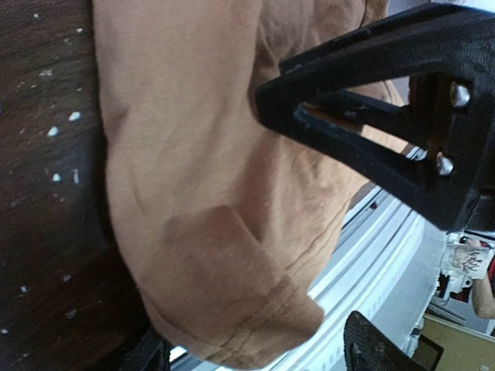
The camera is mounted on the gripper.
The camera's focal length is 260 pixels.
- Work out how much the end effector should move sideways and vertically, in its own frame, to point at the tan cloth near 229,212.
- The gripper should go 1.0 centimetres left and 4.3 centimetres up.
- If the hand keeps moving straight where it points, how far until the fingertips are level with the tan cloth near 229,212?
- That'd be 1.5 centimetres.
